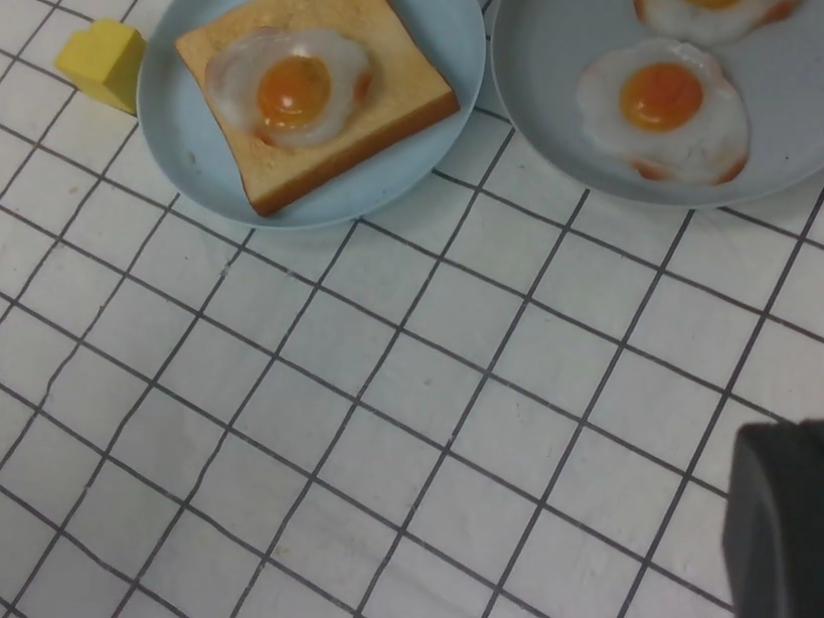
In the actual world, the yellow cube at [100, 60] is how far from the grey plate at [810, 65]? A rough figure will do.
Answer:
That's roughly 36cm.
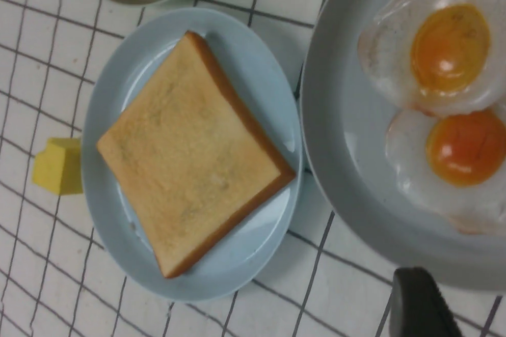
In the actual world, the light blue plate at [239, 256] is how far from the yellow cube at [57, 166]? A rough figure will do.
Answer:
That's roughly 16cm.
